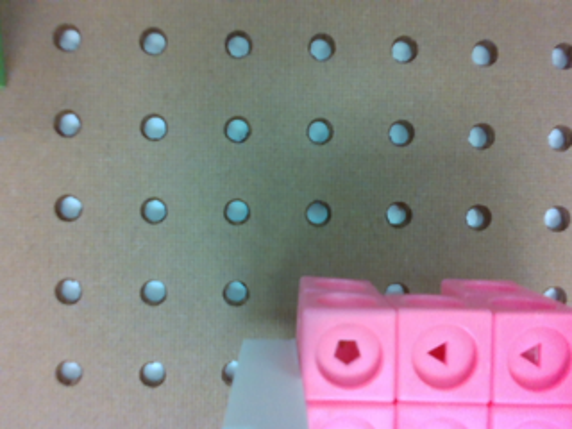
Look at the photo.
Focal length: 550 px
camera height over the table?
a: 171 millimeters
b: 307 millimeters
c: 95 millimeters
a
